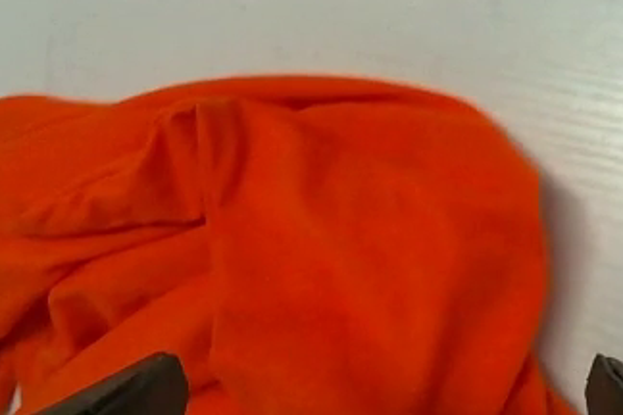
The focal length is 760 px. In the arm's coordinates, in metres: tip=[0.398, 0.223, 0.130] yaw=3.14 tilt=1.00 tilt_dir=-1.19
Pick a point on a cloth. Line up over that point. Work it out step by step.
Cloth: pixel (323, 241)
Going straight down, the gripper lands at: (574, 347)
Gap right in the picture ≈ -0.073 m
Gap up in the picture ≈ 0.035 m
Picture right, in the arm's axes = (cos(yaw), sin(yaw)) = (cos(3.14), sin(3.14)) = (-1.000, 0.002)
Picture up, in the arm's axes = (-sin(yaw), cos(yaw)) = (-0.002, -1.000)
Move = gap right * picture right + gap up * picture up = -0.073 * (-1.000, 0.002) + 0.035 * (-0.002, -1.000) = (0.073, -0.035) m
Target = tip + move = (0.398, 0.223) + (0.073, -0.035) = (0.471, 0.188) m
Length of the move = sqrt(0.073^2 + (-0.035)^2) = 0.081 m
Lined up before moving (within 0.02 m)? 0.081 >= 0.02, so no
